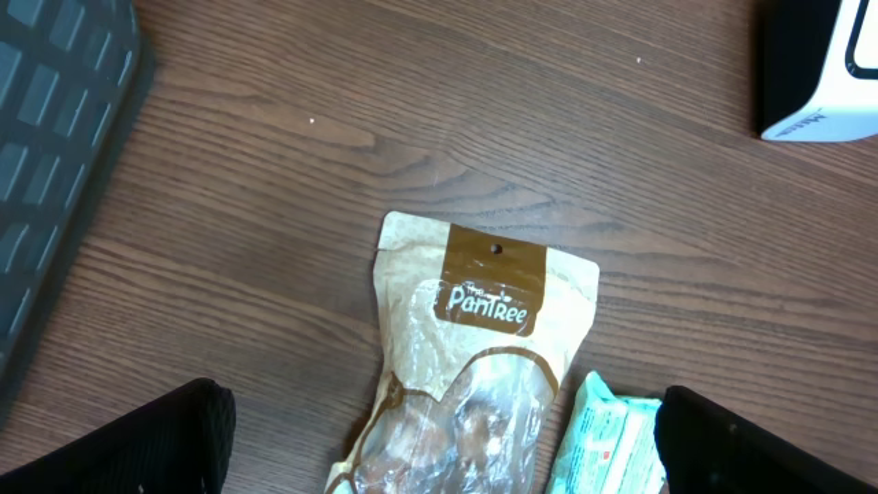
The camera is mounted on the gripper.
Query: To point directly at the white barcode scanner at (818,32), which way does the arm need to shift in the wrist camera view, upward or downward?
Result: Up.
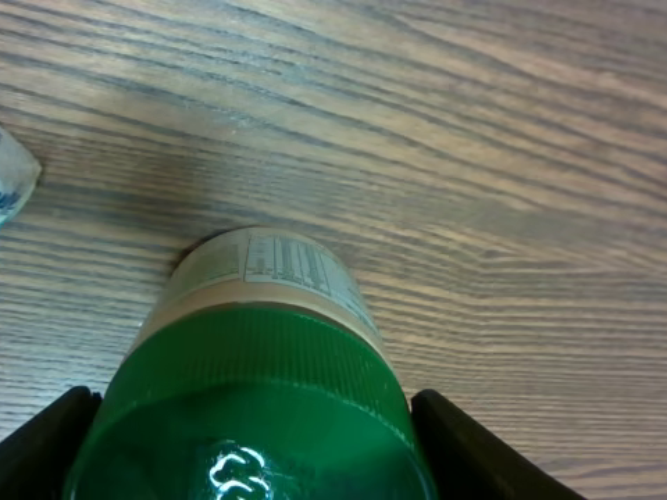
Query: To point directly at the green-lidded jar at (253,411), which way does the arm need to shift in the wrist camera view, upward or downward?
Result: Up.
